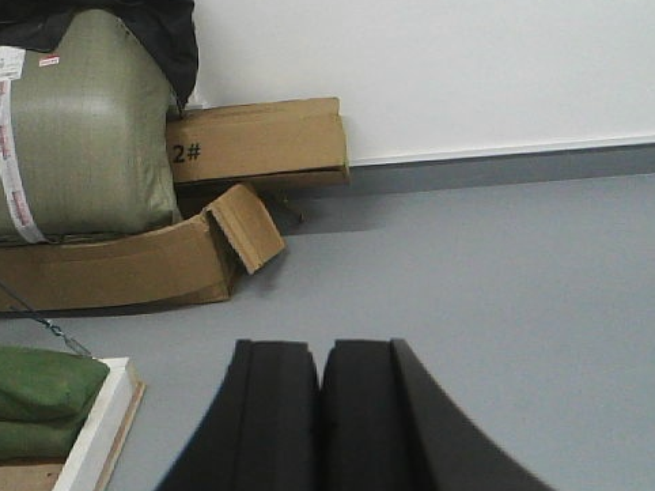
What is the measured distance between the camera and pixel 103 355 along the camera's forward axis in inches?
63.88

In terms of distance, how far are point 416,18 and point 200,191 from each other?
78.7 centimetres

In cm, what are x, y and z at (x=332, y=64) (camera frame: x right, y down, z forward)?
(1.5, -54.0, 198.7)

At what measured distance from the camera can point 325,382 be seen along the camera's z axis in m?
0.123

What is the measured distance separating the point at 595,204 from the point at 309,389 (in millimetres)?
2032

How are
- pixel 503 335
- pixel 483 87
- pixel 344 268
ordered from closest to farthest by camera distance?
pixel 503 335
pixel 344 268
pixel 483 87

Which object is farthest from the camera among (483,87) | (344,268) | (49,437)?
(483,87)

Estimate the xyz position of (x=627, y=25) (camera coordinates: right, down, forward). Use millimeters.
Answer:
(841, -620, 1888)

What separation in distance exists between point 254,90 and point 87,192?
0.687 m

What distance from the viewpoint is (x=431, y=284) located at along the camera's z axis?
1728 millimetres

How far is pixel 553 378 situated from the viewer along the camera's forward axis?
1.399m

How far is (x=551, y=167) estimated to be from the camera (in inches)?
83.17

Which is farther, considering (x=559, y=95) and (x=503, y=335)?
(x=559, y=95)

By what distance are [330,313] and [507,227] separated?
1.993 ft

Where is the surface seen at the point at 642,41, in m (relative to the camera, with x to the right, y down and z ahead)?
(0.891, -0.579, 1.909)

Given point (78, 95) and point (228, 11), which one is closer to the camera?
point (78, 95)

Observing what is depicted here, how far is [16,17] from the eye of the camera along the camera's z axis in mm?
1654

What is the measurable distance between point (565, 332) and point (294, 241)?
81.7 centimetres

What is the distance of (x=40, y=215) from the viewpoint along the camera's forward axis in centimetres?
156.4

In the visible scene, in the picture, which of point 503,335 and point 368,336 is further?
point 503,335

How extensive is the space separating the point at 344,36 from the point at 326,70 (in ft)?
0.374

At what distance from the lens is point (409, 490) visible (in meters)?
0.097

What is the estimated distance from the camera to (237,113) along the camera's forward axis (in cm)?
193.8
